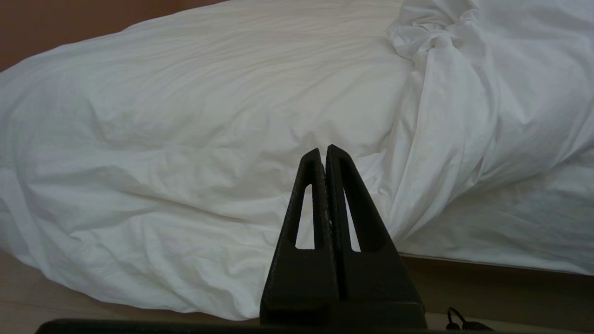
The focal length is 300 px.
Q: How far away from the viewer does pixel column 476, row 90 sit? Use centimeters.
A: 40.2 cm
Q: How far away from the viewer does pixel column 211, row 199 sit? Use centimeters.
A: 50.8 cm
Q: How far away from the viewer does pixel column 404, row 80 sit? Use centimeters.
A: 51.9 cm
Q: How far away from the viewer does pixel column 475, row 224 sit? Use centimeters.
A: 50.8 cm
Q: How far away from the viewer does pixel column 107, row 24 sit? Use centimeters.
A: 187.6 cm
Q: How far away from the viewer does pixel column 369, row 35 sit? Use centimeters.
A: 84.4 cm
